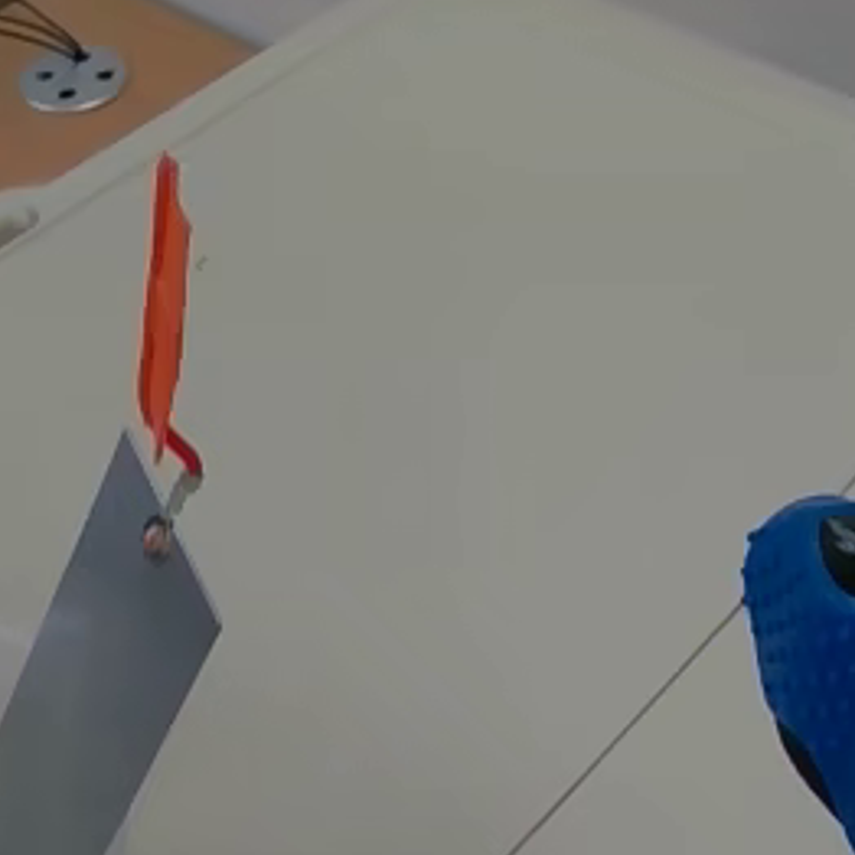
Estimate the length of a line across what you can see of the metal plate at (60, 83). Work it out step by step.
Real size ≈ 7.2 cm
Opposite edges: (20, 88), (124, 74)
Apparent size = √((124 − 20)² + (88 − 74)²) = 105 px
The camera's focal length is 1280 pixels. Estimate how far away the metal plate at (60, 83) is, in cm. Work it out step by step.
Distance from the camera = focal length × real size ÷ apparent size = 1280 × 7.2 ÷ 105 = 87.8 cm
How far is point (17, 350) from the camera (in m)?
0.399
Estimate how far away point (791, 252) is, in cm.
40.2
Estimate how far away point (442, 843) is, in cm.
29.2
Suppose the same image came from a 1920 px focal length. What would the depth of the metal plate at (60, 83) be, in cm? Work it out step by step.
Distance from the camera = focal length × real size ÷ apparent size = 1920 × 7.2 ÷ 105 = 131.7 cm
